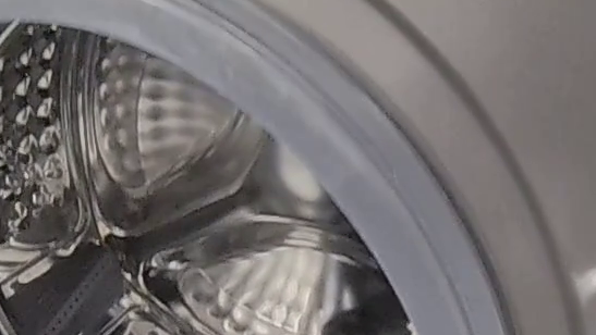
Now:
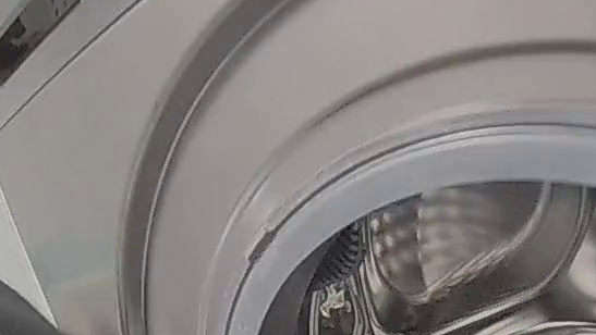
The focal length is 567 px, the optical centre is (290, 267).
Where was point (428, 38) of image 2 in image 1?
out of view
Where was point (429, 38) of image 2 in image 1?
out of view
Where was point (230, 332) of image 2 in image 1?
out of view
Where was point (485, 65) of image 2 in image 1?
out of view
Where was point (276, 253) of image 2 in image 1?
out of view
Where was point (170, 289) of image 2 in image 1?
out of view
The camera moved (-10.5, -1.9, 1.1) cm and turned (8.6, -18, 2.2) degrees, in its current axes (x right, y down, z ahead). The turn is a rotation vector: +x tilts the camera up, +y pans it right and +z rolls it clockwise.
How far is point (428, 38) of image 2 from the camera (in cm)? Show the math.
Same point in image 1: out of view, so can't triangulate
Depth ≈ 17.1 cm
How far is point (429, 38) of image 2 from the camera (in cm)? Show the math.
Same point in image 1: out of view, so can't triangulate
Depth ≈ 17.1 cm
